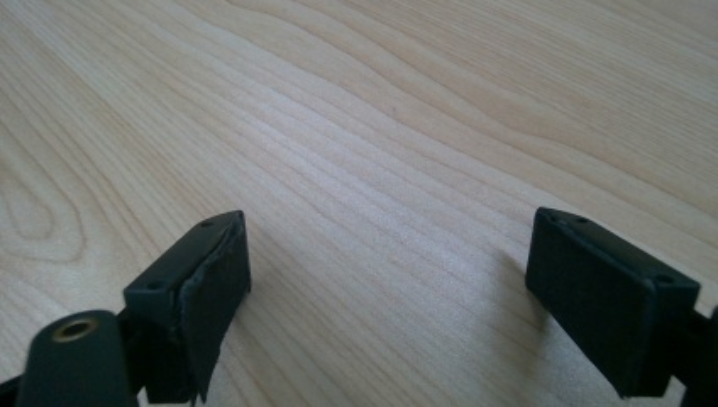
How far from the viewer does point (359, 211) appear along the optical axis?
4.47 inches

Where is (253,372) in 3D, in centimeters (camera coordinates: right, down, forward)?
(-2.6, 4.2, 9.2)

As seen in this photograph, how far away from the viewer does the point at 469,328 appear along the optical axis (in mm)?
97

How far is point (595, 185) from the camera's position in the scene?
11.8 cm

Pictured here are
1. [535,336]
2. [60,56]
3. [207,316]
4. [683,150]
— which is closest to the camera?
[207,316]

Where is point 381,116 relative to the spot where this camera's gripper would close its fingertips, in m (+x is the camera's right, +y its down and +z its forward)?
(0.000, -0.038, 0.020)

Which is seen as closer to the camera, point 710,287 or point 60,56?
point 710,287

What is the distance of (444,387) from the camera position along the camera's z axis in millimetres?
90

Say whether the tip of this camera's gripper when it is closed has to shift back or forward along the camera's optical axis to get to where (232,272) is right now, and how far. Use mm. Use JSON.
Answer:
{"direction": "back", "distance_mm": 35}

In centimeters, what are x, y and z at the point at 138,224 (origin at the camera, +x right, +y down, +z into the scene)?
(-6.7, 0.7, 11.1)

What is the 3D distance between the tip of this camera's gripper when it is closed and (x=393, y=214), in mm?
4

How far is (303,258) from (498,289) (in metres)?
0.055

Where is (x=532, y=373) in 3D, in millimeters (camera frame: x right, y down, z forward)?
(43, 43, 91)

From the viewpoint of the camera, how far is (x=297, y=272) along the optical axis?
4.10 inches

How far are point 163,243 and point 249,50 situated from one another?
0.283 ft

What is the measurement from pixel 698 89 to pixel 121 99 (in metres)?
0.218

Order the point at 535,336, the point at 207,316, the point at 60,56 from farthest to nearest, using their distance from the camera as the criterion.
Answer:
the point at 60,56 > the point at 535,336 > the point at 207,316

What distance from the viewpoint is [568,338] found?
9.5 cm

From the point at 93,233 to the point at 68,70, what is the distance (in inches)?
3.08

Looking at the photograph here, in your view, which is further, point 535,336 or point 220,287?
point 535,336

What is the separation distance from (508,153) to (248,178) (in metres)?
0.087

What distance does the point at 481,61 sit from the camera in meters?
0.146

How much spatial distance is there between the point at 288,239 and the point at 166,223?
3.8 centimetres

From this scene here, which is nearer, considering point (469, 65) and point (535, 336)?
point (535, 336)

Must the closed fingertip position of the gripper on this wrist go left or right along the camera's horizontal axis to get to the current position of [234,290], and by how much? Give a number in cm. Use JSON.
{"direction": "left", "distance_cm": 3.5}

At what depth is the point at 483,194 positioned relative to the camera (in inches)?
4.59

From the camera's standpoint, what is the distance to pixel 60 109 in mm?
134
